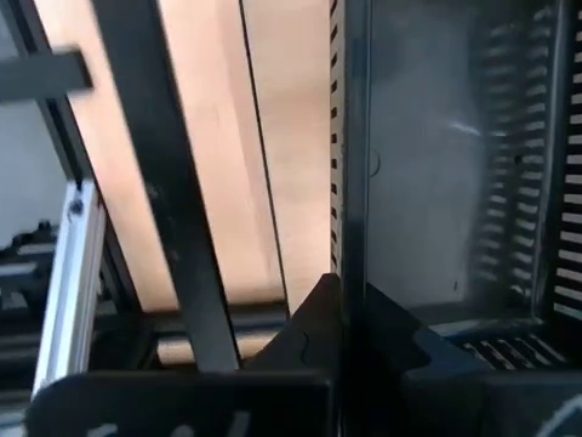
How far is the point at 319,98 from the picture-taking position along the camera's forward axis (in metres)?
0.198

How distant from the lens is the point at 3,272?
0.380 meters

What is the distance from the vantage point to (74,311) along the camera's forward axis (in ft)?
0.836

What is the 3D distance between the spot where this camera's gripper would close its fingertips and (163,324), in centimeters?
24.3

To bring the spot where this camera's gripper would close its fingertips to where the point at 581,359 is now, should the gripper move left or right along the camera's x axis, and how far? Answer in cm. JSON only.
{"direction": "right", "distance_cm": 13.1}

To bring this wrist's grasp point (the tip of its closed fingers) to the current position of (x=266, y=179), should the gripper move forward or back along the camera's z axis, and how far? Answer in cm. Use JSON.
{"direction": "forward", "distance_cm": 11.1}

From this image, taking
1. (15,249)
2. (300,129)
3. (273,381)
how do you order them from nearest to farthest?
1. (273,381)
2. (300,129)
3. (15,249)

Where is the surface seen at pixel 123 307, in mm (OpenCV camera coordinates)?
(-133, 71, 316)

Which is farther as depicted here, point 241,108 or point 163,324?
point 163,324

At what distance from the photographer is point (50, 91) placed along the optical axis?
0.244 meters

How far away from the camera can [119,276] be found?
307 mm

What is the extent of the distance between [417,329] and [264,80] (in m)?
0.157

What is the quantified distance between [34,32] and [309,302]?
0.252m

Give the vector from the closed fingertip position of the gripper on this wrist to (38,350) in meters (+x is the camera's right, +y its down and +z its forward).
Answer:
(-0.213, 0.084, 0.204)

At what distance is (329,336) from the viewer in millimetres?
68

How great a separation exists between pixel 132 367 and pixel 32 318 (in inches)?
4.37

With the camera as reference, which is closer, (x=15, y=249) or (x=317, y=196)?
(x=317, y=196)

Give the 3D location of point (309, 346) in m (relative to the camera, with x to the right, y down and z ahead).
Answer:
(0.003, 0.021, 0.065)

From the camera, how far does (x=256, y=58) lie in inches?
7.55

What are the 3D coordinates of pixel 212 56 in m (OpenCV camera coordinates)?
(-0.046, -0.097, 0.238)

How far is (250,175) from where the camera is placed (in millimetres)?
267

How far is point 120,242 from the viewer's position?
0.972 ft

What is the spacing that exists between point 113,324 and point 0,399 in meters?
0.130

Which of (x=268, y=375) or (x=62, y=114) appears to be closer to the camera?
(x=268, y=375)

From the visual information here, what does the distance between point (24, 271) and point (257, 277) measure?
23.4 centimetres

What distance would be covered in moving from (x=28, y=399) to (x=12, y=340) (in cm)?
6.1

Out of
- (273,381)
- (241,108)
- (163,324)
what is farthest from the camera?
(163,324)
